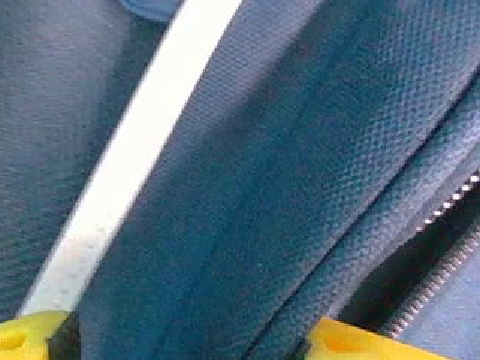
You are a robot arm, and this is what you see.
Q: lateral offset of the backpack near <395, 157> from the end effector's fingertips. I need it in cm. 2.9 centimeters right.
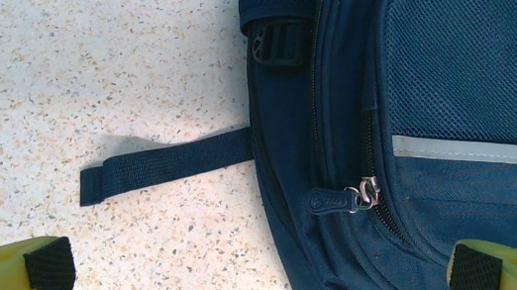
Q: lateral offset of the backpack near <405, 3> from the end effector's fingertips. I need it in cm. 7.1 centimeters right.
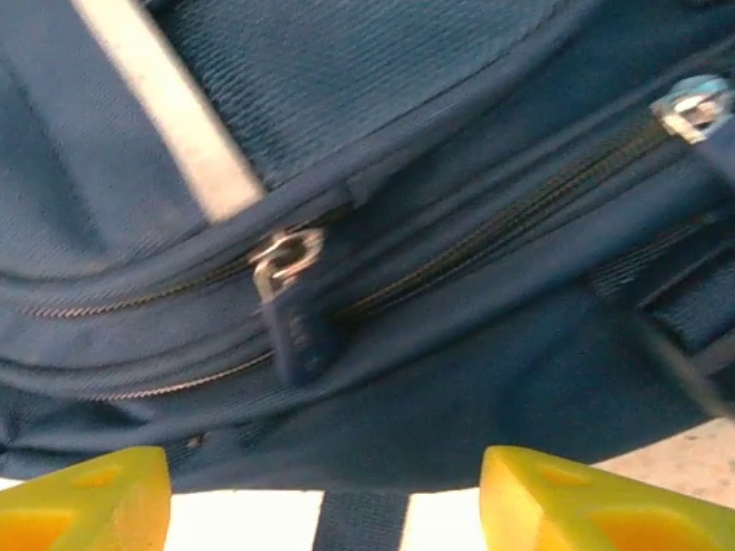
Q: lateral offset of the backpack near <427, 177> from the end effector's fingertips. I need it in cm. 2.0 centimeters right.
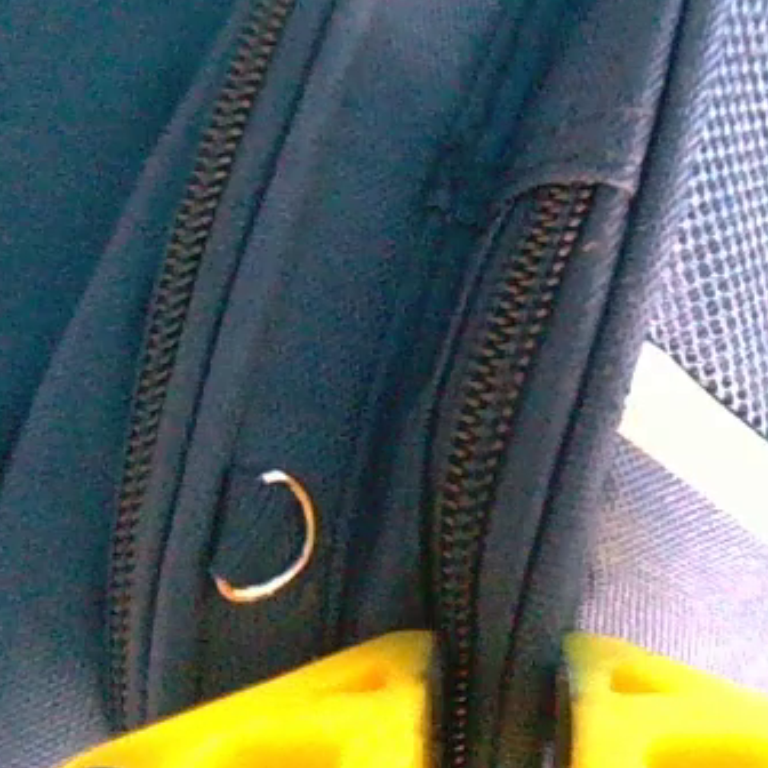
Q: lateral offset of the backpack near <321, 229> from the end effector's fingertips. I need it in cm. 1.8 centimeters left.
